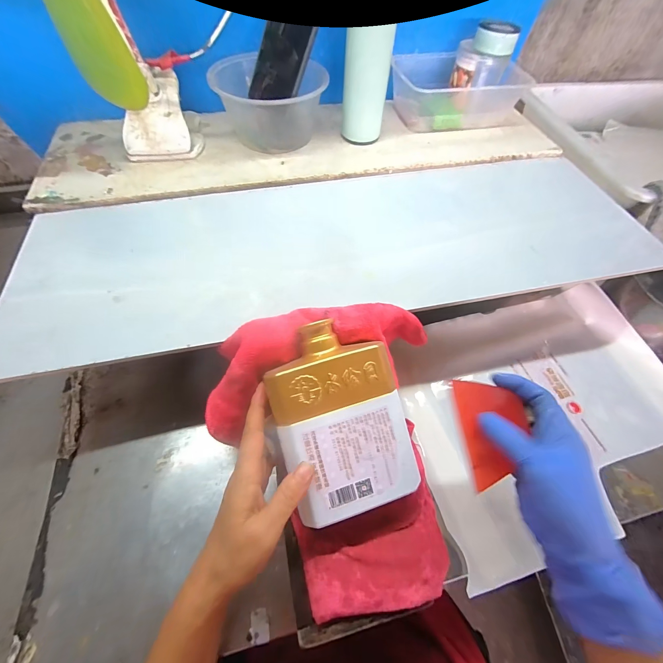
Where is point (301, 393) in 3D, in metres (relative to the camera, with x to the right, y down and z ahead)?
(-0.025, 0.051, 0.252)

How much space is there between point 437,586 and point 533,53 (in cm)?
86.1

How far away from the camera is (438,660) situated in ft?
1.107

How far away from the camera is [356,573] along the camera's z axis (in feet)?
0.871

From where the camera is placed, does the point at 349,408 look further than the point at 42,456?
No

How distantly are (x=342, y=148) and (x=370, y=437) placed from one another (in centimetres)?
44.4

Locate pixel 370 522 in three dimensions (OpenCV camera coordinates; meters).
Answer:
(0.036, 0.177, 0.285)

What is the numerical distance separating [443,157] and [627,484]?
1.621 feet

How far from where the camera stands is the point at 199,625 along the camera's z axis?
0.212m

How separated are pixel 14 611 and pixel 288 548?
26.4cm

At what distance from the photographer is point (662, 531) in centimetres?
76.4

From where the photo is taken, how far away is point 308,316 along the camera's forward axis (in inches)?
11.64

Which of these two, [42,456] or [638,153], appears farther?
[638,153]

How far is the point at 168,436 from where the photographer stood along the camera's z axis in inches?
14.74

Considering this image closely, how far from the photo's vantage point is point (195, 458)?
0.358 m

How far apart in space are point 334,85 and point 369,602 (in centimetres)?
61.2

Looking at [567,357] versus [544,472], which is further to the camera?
[567,357]

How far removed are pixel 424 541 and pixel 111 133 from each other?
0.678 metres

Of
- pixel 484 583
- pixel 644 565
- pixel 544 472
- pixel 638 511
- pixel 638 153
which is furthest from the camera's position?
pixel 644 565

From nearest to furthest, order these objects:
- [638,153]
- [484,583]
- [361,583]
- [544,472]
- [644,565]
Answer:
[544,472] < [361,583] < [484,583] < [638,153] < [644,565]

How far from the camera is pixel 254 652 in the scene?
14.49 inches

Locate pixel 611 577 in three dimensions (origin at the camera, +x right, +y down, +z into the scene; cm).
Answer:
(18.2, 15.9, 19.9)

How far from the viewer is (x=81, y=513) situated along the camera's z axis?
1.092ft
